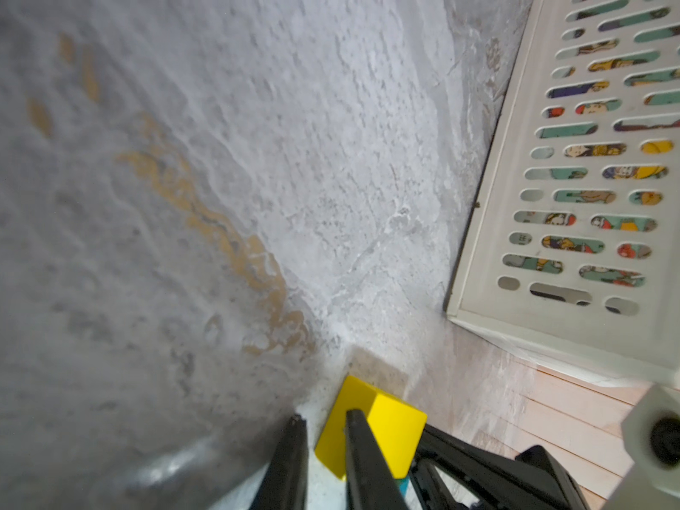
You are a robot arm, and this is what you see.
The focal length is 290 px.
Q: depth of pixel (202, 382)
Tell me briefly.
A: Close to 6.8 centimeters.
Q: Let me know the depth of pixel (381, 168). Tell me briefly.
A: 10.8 centimeters from the camera.
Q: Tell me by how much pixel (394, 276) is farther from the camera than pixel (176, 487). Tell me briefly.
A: Depth difference is 6.0 centimeters.
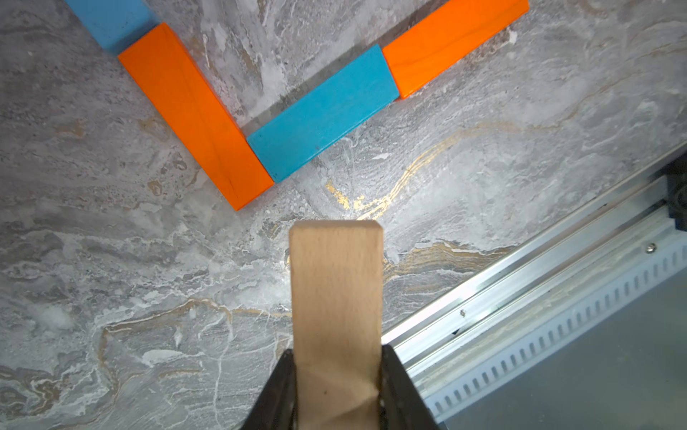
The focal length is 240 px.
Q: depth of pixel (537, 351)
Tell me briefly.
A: Close to 25.0 centimeters.
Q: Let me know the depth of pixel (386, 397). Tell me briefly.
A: 7.6 centimeters from the camera.
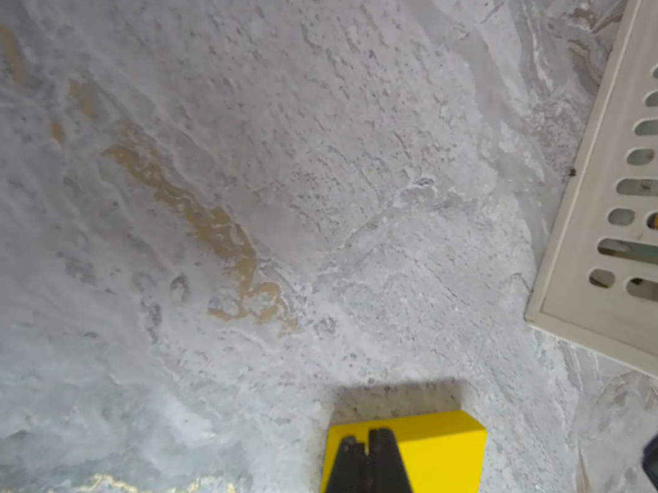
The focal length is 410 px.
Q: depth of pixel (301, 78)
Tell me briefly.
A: Close to 12.7 centimeters.
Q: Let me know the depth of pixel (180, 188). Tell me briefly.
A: 11.9 centimeters from the camera.
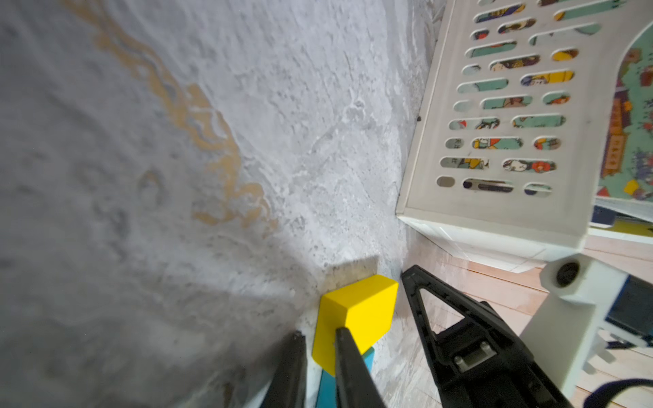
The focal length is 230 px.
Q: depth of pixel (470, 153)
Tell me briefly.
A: Close to 14.1 centimeters.
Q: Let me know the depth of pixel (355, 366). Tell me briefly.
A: 7.2 centimeters from the camera.
